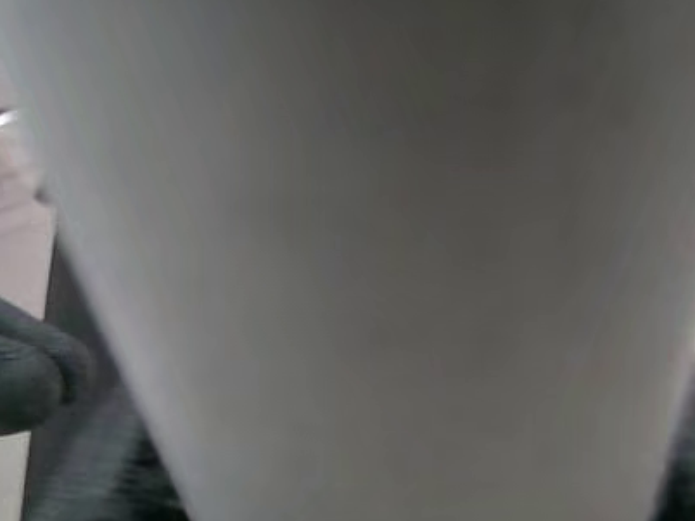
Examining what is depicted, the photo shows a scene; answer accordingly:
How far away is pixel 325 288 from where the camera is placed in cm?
4.7

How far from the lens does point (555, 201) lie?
43 mm

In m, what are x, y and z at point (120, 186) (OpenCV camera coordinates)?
(-0.015, -0.005, 0.047)

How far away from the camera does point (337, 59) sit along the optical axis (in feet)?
0.122

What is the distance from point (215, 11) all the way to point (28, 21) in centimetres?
1.4

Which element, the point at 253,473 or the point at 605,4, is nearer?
the point at 605,4

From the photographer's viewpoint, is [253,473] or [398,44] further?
[253,473]

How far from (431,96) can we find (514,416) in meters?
0.027

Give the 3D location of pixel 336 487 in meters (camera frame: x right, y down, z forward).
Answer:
(-0.001, 0.019, 0.059)

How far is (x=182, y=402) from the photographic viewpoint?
0.059 meters

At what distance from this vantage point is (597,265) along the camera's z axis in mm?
46

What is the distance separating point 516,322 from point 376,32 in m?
0.023

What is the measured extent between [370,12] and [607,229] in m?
0.021

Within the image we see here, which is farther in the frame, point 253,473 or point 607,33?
point 253,473

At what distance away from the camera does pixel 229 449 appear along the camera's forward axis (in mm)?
59

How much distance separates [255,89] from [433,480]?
0.118 ft

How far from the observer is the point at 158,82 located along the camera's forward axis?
0.131ft

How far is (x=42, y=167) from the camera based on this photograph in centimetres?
5.1

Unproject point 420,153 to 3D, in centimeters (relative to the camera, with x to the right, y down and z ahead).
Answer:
(0.4, -0.6, 4.1)

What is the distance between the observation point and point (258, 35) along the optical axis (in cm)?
3.7
